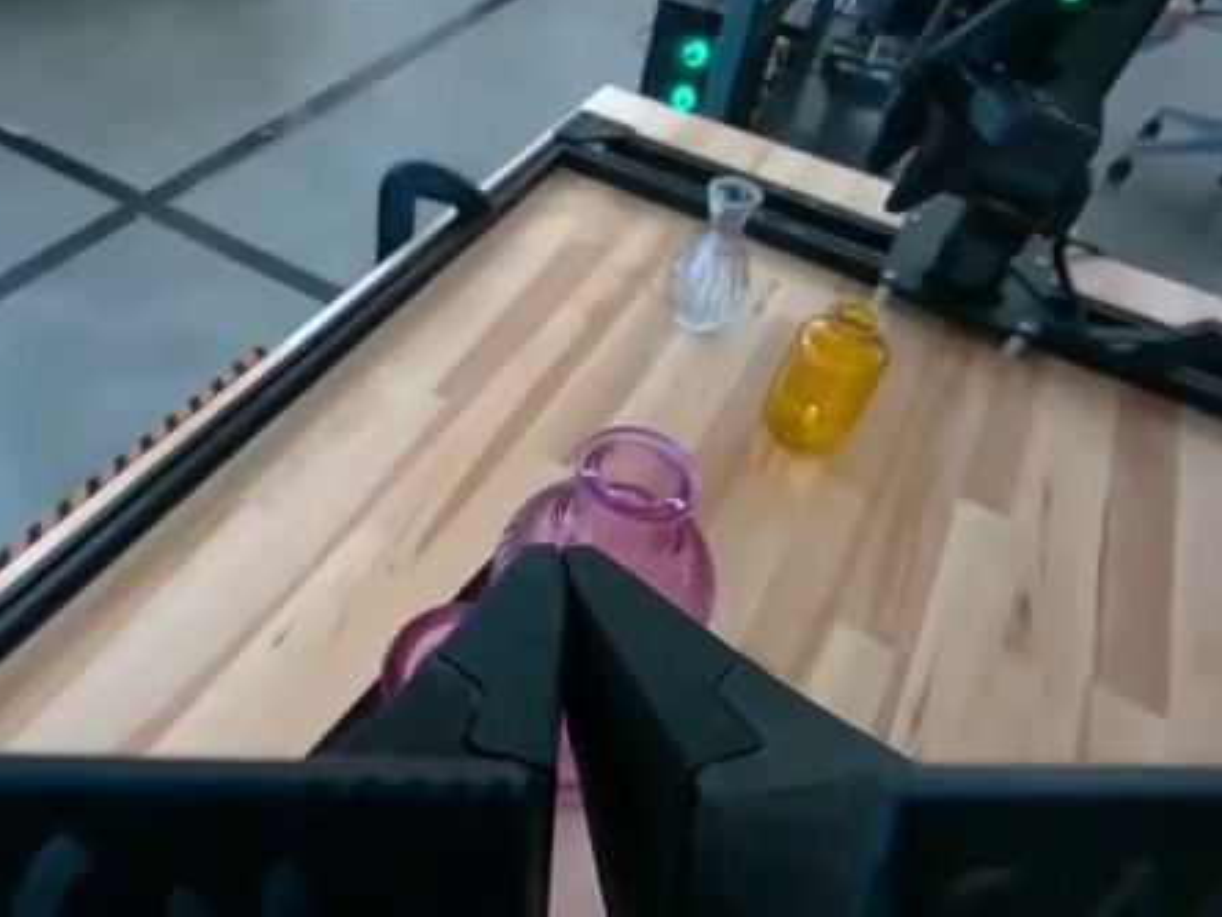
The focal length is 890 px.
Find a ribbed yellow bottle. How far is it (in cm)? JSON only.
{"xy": [832, 370], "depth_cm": 56.9}
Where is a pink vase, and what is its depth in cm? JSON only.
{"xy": [650, 477], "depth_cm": 22.0}
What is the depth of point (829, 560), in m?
0.55
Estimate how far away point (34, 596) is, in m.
0.47
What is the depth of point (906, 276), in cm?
72.7
